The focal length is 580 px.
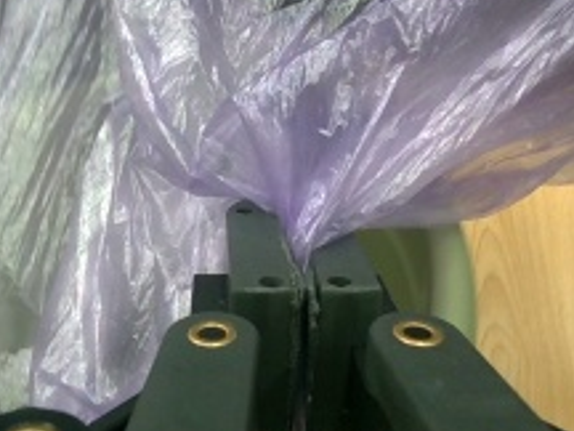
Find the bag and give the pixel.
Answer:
(269, 89)

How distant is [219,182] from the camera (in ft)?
0.416

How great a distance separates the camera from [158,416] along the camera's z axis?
0.191 feet

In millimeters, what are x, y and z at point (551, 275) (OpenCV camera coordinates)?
(156, 36, 358)

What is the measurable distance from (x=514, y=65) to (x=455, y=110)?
0.016m

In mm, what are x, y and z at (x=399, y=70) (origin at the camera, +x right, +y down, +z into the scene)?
(24, -31, 126)

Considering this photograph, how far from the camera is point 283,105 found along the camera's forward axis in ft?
0.404

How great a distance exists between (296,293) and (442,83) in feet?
0.200

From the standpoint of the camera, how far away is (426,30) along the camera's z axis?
0.130 metres

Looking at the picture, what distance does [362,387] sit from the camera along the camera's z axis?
8.4 cm

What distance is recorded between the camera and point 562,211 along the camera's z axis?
39.0cm

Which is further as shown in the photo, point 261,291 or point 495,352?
point 495,352

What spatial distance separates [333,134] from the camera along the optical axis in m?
0.119

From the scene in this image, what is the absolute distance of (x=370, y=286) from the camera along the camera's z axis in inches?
3.43

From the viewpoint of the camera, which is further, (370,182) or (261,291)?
(370,182)

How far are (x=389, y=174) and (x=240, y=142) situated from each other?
3.3 centimetres

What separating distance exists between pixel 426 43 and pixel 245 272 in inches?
2.78

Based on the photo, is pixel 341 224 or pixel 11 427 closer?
pixel 11 427
